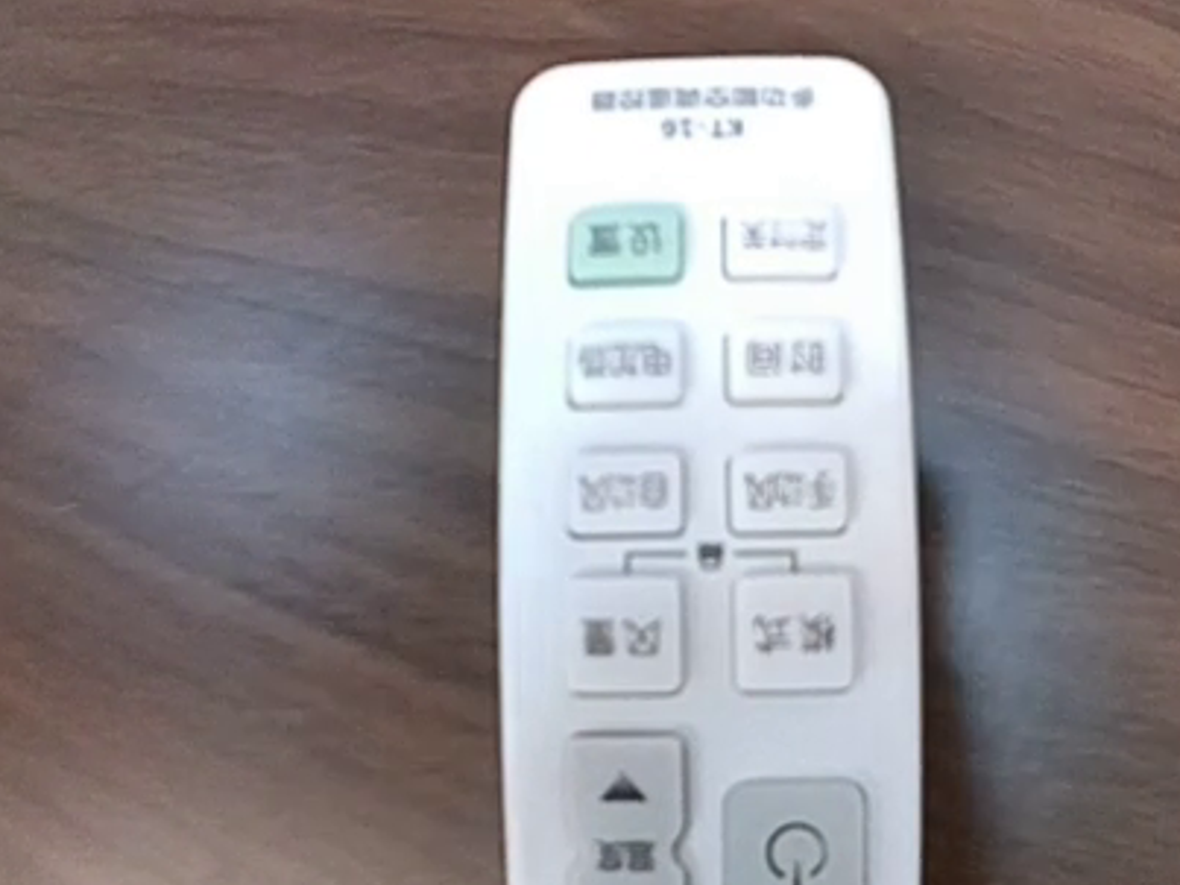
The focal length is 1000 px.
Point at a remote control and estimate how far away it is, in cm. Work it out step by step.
Location: (710, 695)
Edges: (502, 674), (920, 665)
Span in the image = sqrt((920 - 502)^2 + (674 - 665)^2) = 418 px
Actual span: about 3.5 cm
Depth = focal length * actual span / span in the image = 1000 * 3.5 / 418 = 8.4 cm
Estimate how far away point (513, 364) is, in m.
0.082
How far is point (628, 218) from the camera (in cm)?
8.3
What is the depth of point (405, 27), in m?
0.114
